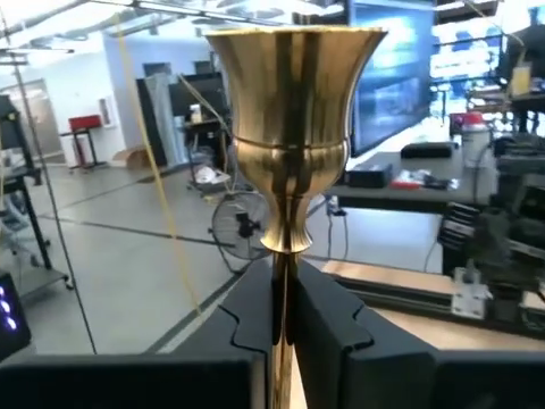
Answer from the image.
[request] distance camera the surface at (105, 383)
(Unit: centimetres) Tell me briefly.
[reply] From where the picture was taken, the surface at (105, 383) is about 3.4 cm away.
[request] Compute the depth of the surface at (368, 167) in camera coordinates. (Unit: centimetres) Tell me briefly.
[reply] The camera is separated from the surface at (368, 167) by 116.8 cm.
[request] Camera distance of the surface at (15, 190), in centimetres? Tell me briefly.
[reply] Looking through the camera, the surface at (15, 190) is about 240.7 cm away.
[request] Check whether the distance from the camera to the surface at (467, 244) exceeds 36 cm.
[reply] Yes.
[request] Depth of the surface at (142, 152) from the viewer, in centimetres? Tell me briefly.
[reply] From where the picture was taken, the surface at (142, 152) is about 626.7 cm away.
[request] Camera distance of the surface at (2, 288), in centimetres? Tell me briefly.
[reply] The estimated depth of the surface at (2, 288) from the camera is 203.6 cm.
